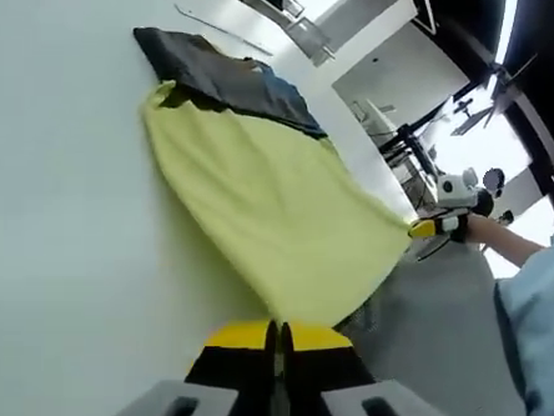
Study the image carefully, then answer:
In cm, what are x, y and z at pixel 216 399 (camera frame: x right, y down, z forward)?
(-1.6, 5.1, 5.6)

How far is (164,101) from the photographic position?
21.4 cm

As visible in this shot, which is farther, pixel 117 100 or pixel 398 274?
pixel 398 274

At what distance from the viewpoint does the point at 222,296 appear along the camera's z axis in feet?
0.543

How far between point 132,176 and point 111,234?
0.048 meters

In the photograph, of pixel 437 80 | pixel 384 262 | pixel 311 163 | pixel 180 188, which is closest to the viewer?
pixel 180 188

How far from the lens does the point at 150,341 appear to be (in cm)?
11.6

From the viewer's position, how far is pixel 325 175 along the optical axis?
35.6cm

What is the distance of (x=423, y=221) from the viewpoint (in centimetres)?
39.8

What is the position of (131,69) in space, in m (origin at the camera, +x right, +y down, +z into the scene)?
(-0.149, -0.143, 0.213)

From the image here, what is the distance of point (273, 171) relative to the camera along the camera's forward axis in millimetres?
268

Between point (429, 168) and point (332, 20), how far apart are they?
163.11 inches

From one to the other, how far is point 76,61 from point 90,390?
0.258m

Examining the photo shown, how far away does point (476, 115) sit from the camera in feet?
4.626

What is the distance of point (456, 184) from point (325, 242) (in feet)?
1.099

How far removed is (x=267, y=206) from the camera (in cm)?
22.3

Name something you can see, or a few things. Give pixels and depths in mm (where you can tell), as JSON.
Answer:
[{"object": "grey floor", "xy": [426, 329]}, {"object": "dark template", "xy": [220, 73], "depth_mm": 313}, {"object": "yellow garment", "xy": [263, 210], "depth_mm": 218}, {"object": "wide white table", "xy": [14, 191]}]

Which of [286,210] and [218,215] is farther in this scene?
[286,210]
